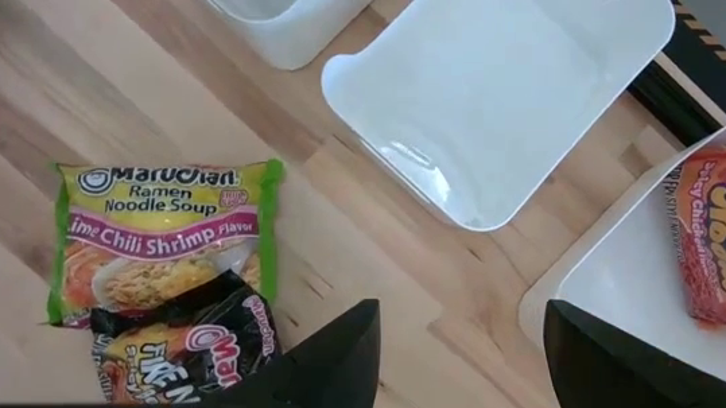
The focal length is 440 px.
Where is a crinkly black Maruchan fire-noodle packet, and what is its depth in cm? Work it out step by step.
Pixel: (174, 352)
Edge pixels: (97, 368), (272, 319)
Span in the image = √((272 − 97)² + (368 − 319)²) = 182 px
True span ≈ 11.9 cm
Depth = focal length × true span / span in the image = 440 × 11.9 / 182 = 28.8 cm
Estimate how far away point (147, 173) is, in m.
0.29
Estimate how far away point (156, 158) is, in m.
0.32
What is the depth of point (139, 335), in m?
0.27
